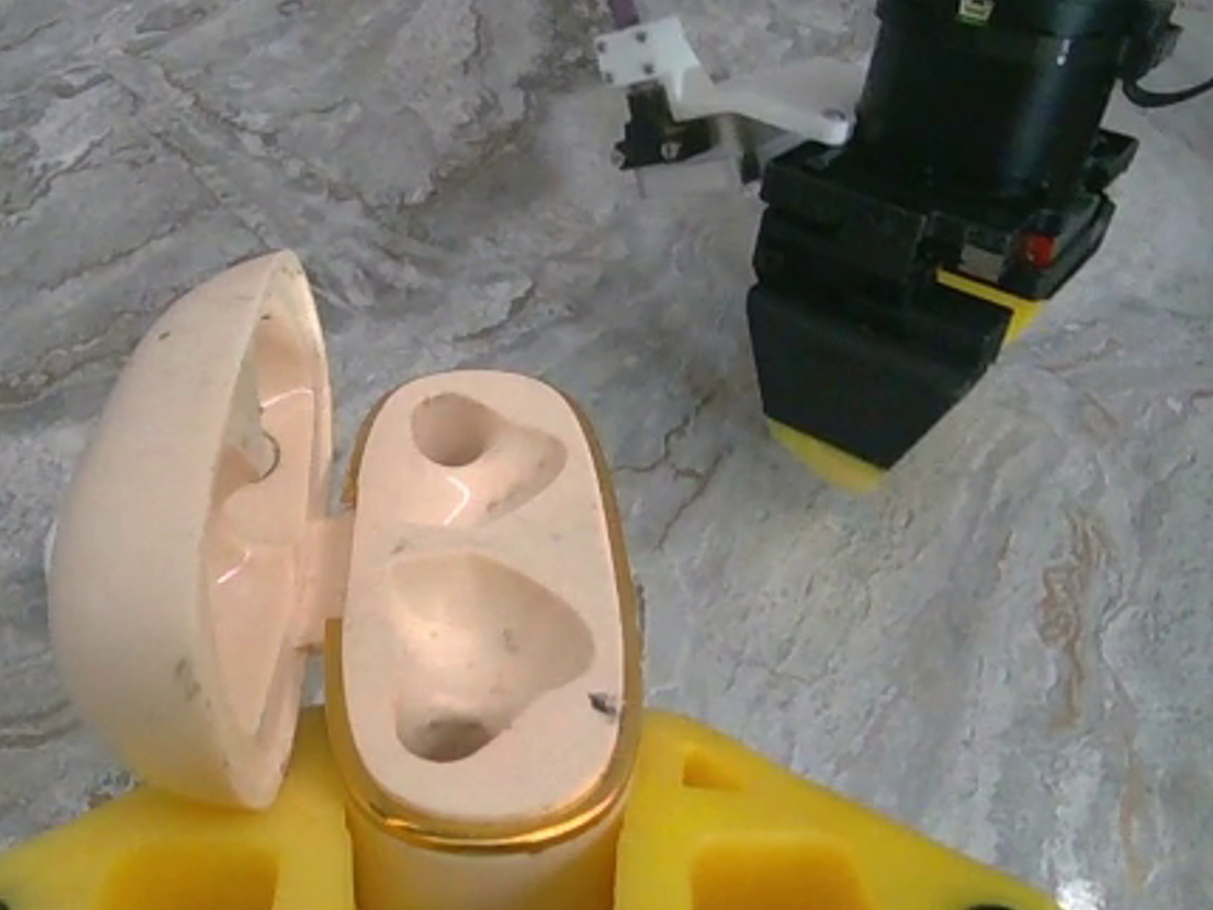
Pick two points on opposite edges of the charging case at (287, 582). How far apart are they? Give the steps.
True size ≈ 4.0 cm
Edges: (77, 475), (631, 758)
Apparent size = √((631 − 77)² + (758 − 475)²) = 622 px
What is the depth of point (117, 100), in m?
0.454
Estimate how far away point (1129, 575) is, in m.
0.323
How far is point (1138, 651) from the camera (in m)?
0.306
